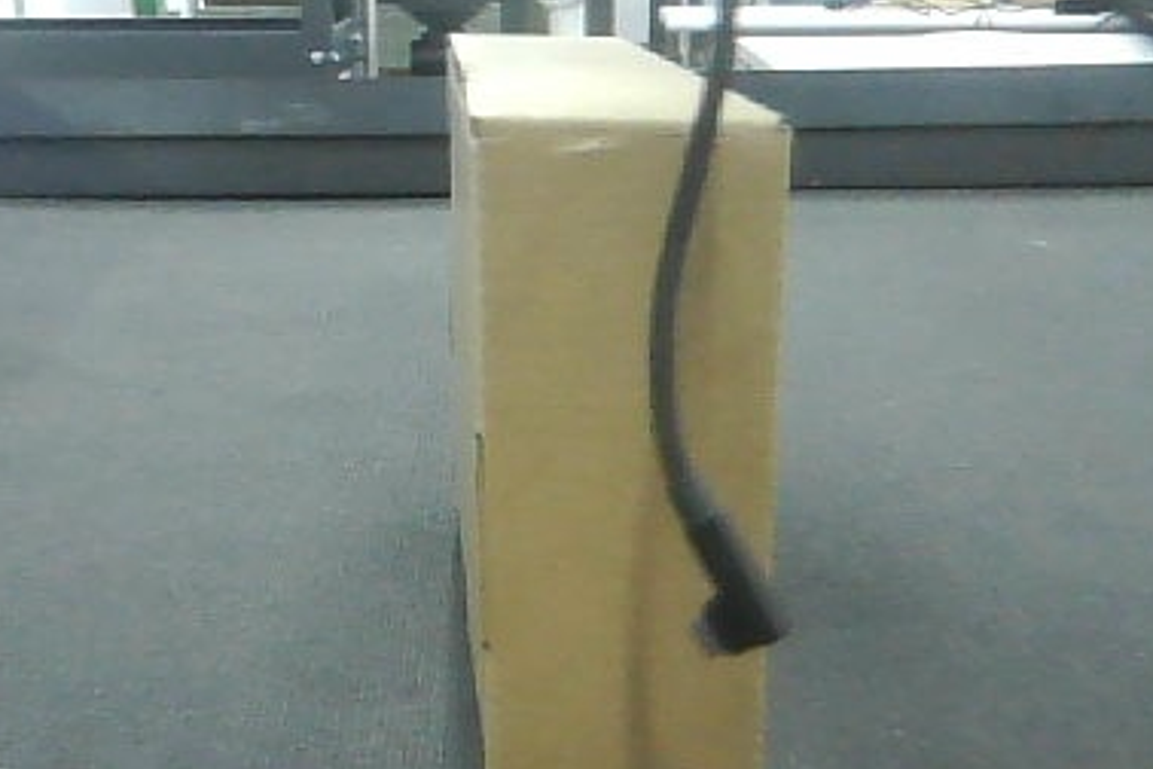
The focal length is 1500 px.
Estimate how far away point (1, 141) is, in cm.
104.3
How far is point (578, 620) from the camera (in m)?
0.28
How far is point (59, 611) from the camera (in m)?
0.46
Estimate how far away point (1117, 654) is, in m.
0.41
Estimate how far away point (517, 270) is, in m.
0.26
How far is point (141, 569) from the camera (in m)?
0.49
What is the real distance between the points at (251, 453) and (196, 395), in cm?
8.4
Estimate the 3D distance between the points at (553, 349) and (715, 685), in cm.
7.2
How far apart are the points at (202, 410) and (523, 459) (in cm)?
40.1
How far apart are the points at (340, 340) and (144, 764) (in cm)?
41.3
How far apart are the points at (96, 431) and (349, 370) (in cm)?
13.3
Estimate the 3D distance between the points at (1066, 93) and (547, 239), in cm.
86.1
